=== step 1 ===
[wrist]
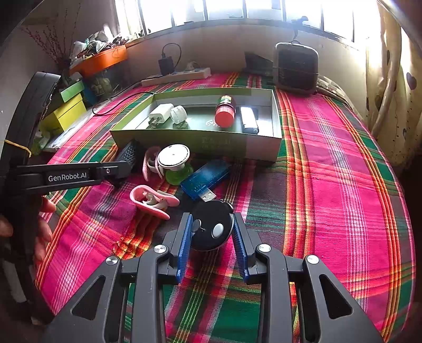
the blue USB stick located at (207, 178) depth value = 15.6 centimetres.
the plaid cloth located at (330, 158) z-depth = 17.3 centimetres.
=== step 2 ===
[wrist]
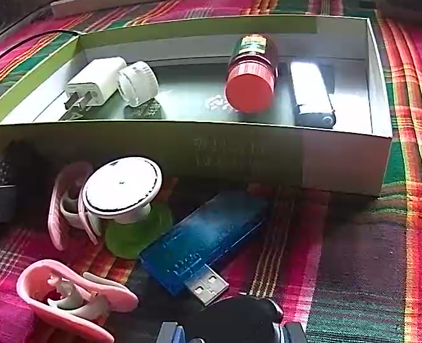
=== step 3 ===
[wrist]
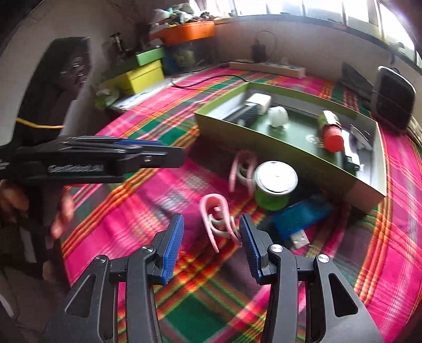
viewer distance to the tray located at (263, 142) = 15.3 centimetres.
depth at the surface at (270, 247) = 7.7 centimetres.
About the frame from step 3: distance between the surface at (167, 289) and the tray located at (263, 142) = 16.0 centimetres.
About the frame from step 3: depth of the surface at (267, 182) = 12.0 centimetres.
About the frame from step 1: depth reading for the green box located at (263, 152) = 17.3 centimetres.
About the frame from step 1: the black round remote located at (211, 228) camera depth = 10.6 centimetres.
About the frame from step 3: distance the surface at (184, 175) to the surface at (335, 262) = 17.6 centimetres.
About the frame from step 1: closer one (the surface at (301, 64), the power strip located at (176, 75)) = The surface at (301, 64).
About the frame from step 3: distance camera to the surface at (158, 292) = 10.3 centimetres.
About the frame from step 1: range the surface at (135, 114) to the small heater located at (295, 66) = 37.4 centimetres.
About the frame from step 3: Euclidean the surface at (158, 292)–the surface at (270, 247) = 9.7 centimetres.
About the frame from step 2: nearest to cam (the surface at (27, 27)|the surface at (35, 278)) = The surface at (35, 278).
